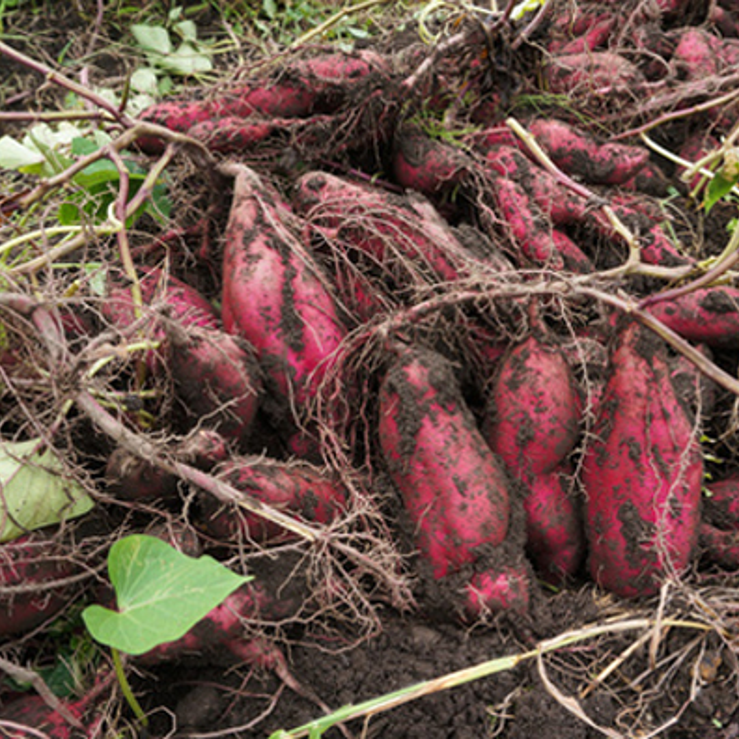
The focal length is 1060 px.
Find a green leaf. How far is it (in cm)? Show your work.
Position in the image: (157, 594)
Endpoints: (86, 624), (249, 577)
Size in pixels = √((249 − 86)² + (624 − 577)²) = 170 px
Actual size ≈ 9.3 cm
Depth = focal length × actual size / size in pixels = 1060 × 9.3 / 170 = 58.0 cm
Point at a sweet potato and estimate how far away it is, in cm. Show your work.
Position in the image: (641, 473)
Endpoints: (639, 596), (642, 327)
Size in pixels = √((642 − 639)² + (596 − 327)²) = 269 px
Actual size ≈ 18.8 cm
Depth = focal length × actual size / size in pixels = 1060 × 18.8 / 269 = 74.1 cm
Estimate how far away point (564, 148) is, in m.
0.919
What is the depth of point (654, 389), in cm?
74.5
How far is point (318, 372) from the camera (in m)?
0.772
